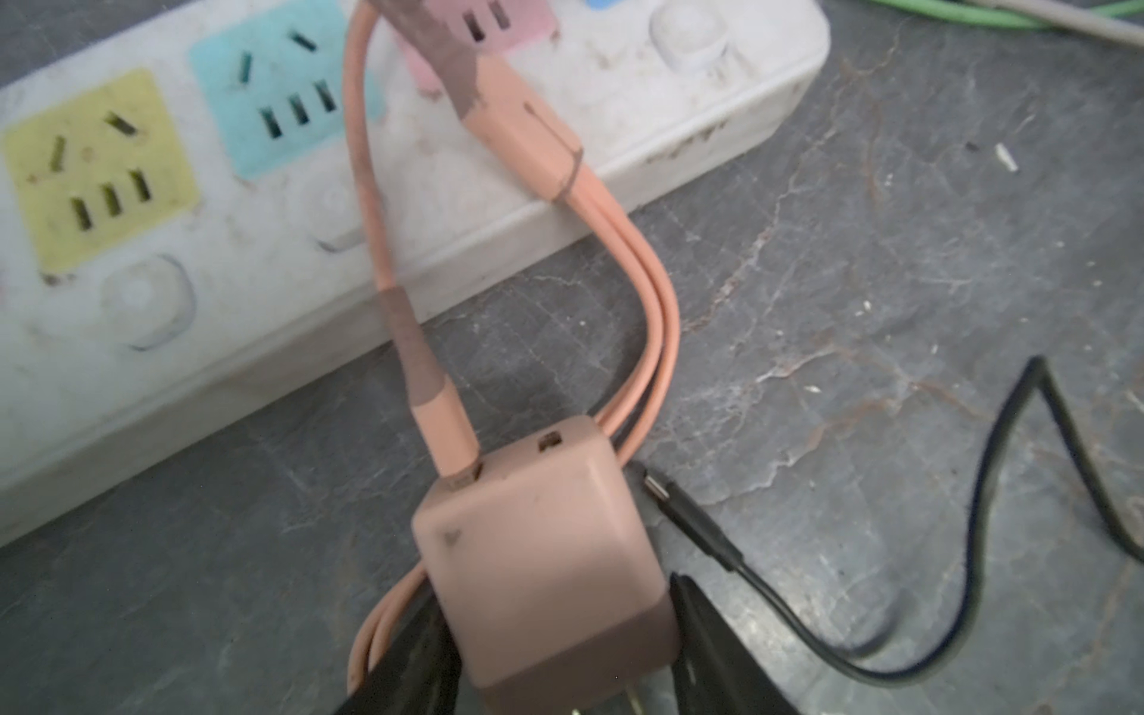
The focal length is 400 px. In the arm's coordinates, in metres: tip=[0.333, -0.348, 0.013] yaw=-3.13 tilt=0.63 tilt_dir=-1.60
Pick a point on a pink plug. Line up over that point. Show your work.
Pink plug: at (546, 557)
Spot straight below the gripper: (568, 587)
Offset right in the image ≈ -0.005 m
Offset up in the image ≈ 0.013 m
Image right, in the arm's axes = (cos(yaw), sin(yaw)) = (cos(-3.13), sin(-3.13)) = (-1.000, -0.012)
Image up, in the arm's axes = (-sin(yaw), cos(yaw)) = (0.012, -1.000)
Move = offset right · image right + offset up · image up = -0.005 · (-1.000, -0.012) + 0.013 · (0.012, -1.000) = (0.005, -0.013) m
Goal = tip + move = (0.333, -0.348) + (0.005, -0.013) = (0.338, -0.361) m
Length of the move = √(0.005² + (-0.013)²) = 0.014 m
Already lined up (within 0.02 m)? 0.014 < 0.02, so yes
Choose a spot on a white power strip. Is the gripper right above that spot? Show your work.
White power strip: at (713, 105)
Spot straight below the gripper: (568, 587)
Offset right in the image ≈ 0.031 m
Offset up in the image ≈ 0.102 m
Image right, in the arm's axes = (cos(yaw), sin(yaw)) = (cos(-3.13), sin(-3.13)) = (-1.000, -0.012)
Image up, in the arm's axes = (-sin(yaw), cos(yaw)) = (0.012, -1.000)
Move = offset right · image right + offset up · image up = 0.031 · (-1.000, -0.012) + 0.102 · (0.012, -1.000) = (-0.030, -0.102) m
Goal = tip + move = (0.333, -0.348) + (-0.030, -0.102) = (0.303, -0.450) m
Length of the move = √((-0.030)² + (-0.102)²) = 0.106 m
Lined up (within 0.02 m)? 0.106 ≥ 0.02, so no
